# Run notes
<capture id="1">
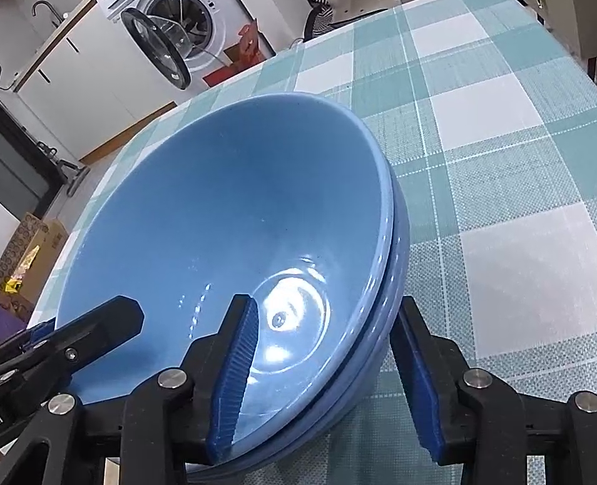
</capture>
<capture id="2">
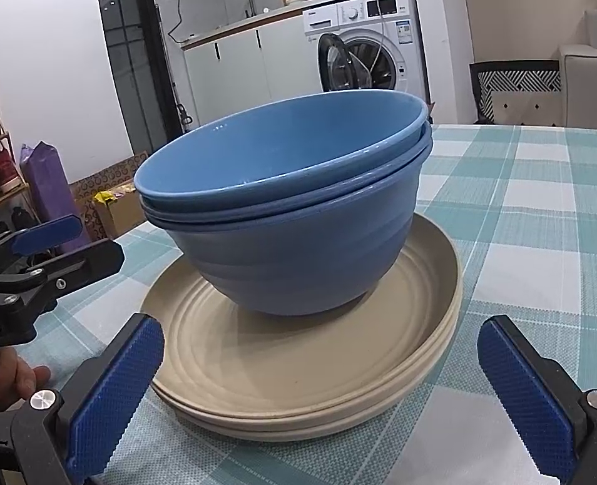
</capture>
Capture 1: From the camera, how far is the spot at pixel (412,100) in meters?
0.30
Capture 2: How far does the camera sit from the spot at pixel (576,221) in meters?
0.27
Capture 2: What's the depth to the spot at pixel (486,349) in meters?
0.10
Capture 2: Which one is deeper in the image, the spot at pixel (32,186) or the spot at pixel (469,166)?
spot at pixel (32,186)
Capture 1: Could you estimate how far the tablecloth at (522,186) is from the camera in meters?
0.20
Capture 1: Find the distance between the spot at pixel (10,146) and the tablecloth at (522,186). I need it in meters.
2.90
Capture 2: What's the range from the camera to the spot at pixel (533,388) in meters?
0.07
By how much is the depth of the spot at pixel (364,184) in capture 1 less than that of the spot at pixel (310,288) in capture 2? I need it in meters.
0.03
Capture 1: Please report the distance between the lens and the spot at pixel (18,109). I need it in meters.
2.06
